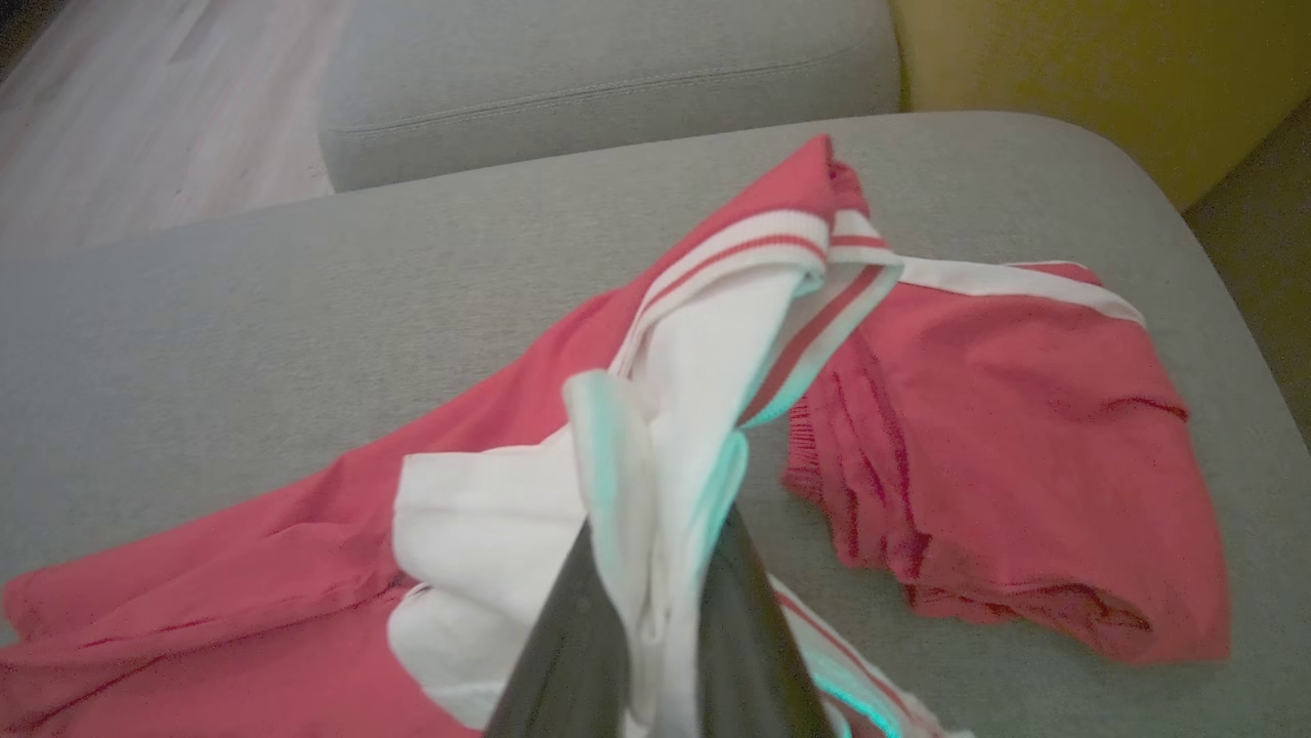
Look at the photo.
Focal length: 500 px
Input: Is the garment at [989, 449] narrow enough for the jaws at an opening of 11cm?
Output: No.
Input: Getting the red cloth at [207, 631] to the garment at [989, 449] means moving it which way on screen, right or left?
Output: Right.
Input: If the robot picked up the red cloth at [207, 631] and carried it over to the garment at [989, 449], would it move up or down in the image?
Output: Up.
